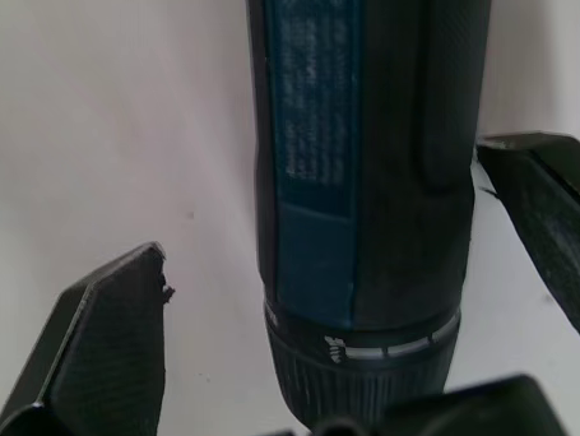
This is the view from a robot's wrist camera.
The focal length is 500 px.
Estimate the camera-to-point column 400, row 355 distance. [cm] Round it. 10 centimeters.
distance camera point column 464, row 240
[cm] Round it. 9 centimeters.
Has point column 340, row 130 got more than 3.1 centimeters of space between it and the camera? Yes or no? Yes.
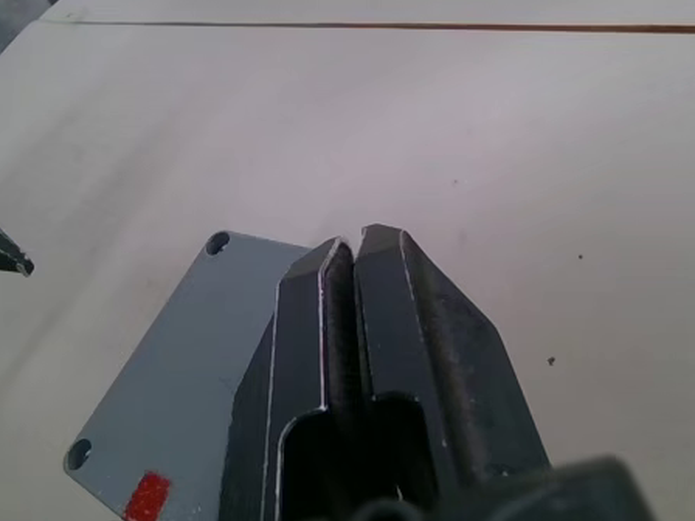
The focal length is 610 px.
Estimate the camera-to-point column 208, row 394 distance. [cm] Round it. 12 centimeters.
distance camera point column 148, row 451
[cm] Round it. 12 centimeters.
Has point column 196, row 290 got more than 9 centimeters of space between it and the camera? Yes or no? Yes.
